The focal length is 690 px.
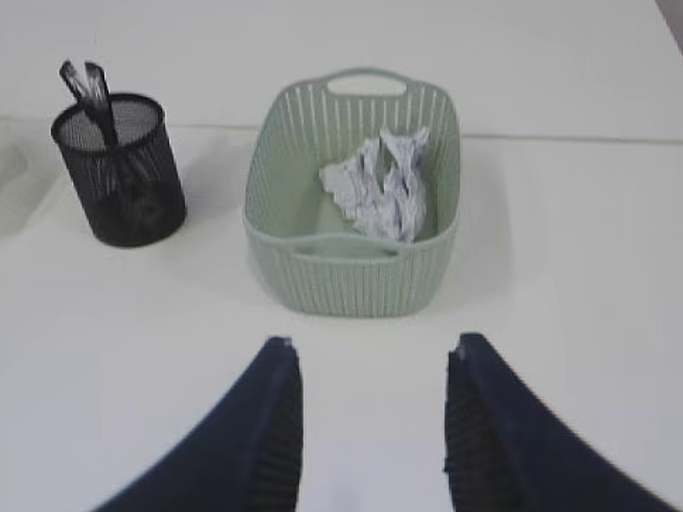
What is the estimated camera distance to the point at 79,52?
82.3cm

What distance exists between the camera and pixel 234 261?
564 mm

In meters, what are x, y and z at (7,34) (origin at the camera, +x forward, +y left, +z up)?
(0.860, 0.408, 0.272)

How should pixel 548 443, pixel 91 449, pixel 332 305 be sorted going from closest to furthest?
pixel 548 443 < pixel 91 449 < pixel 332 305

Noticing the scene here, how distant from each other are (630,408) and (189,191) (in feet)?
1.32

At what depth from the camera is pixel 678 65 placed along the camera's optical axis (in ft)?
2.45

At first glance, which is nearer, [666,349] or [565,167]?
[666,349]

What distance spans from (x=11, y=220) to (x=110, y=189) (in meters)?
0.13

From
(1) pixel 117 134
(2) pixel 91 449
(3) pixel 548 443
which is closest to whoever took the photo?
(3) pixel 548 443

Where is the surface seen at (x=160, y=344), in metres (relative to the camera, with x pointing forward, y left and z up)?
(0.510, 0.129, -0.063)

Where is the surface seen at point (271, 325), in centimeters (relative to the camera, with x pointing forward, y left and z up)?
(51.6, 5.1, -5.0)

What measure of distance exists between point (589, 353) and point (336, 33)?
525mm

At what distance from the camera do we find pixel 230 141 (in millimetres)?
682

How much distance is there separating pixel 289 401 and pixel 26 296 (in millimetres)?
502

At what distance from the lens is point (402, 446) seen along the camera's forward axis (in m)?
0.44

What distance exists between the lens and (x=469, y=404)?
0.10 metres

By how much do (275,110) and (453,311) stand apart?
21.5 cm

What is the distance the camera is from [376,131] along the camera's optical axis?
616 mm

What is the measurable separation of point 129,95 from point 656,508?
56.0cm

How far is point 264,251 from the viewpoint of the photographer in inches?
18.25

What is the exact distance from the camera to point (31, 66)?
80.2 centimetres

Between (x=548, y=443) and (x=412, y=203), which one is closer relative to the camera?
(x=548, y=443)

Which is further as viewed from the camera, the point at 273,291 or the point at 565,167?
the point at 565,167
